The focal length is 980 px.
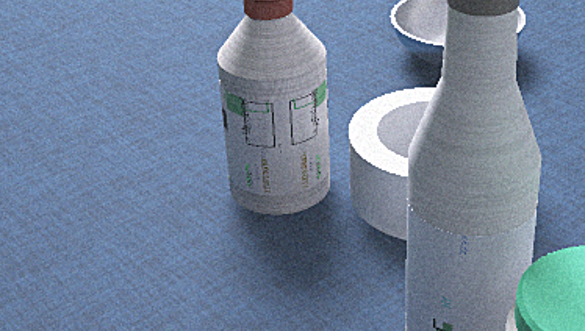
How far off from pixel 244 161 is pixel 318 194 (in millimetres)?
56

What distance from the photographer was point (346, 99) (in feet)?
2.498

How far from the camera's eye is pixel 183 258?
610mm

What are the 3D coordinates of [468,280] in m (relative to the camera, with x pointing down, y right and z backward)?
(0.052, 0.079, -0.443)

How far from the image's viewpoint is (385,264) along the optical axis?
1.951 ft

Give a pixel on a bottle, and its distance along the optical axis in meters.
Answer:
(274,105), 0.596 meters

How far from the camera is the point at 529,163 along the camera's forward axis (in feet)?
1.384

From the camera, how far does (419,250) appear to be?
0.452 meters

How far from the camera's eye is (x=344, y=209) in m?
0.642

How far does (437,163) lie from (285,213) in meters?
0.232

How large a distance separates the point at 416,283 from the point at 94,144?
33.7 cm

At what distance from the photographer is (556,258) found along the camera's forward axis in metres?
0.404

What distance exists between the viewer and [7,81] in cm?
81.0

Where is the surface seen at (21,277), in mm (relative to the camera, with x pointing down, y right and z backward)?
(66, -162, -604)
